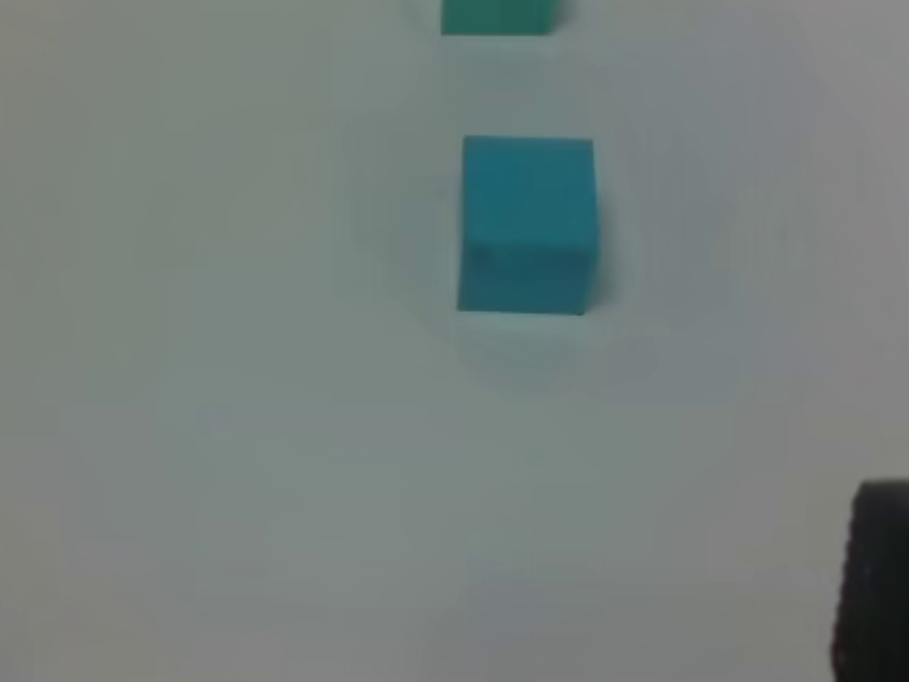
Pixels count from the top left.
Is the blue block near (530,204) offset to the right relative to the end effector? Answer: yes
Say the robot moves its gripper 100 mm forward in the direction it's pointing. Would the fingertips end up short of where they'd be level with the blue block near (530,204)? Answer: yes
